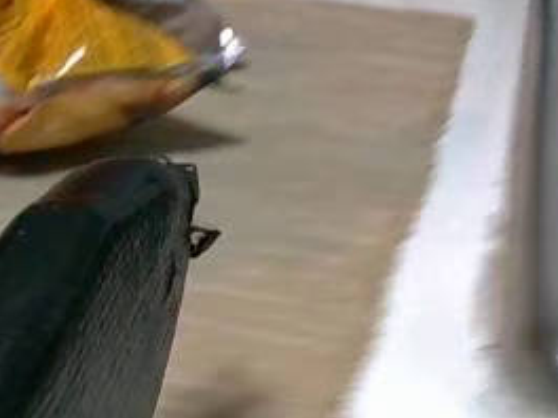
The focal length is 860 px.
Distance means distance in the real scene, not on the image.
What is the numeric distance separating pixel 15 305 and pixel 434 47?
0.940 ft

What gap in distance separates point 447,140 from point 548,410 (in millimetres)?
118

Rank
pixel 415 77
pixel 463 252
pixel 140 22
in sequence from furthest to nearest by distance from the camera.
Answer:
pixel 415 77 > pixel 140 22 > pixel 463 252

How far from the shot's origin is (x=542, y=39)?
33.9cm

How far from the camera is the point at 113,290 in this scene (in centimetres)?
7.7

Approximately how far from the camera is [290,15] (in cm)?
37.0

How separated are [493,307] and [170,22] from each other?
14.0 cm

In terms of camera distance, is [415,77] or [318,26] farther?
[318,26]

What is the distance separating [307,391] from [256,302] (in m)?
0.029

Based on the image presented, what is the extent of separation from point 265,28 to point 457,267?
18.7 centimetres

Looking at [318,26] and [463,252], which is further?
[318,26]

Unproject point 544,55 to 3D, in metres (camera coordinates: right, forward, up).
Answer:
(0.099, 0.311, 0.058)

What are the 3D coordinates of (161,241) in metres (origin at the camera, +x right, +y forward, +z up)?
(-0.012, 0.091, -0.003)

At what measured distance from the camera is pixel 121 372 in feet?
0.272

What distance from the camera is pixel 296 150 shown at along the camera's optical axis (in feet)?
0.810

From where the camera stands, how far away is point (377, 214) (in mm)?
215

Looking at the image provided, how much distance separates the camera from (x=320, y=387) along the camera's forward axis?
0.158 metres

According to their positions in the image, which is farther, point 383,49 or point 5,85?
point 383,49

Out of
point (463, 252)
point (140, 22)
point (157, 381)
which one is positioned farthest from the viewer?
point (140, 22)

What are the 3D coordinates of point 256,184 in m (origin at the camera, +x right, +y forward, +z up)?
(-0.006, 0.228, 0.007)

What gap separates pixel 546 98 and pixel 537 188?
0.226 feet

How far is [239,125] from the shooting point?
0.262 metres

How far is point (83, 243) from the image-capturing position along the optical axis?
0.249ft
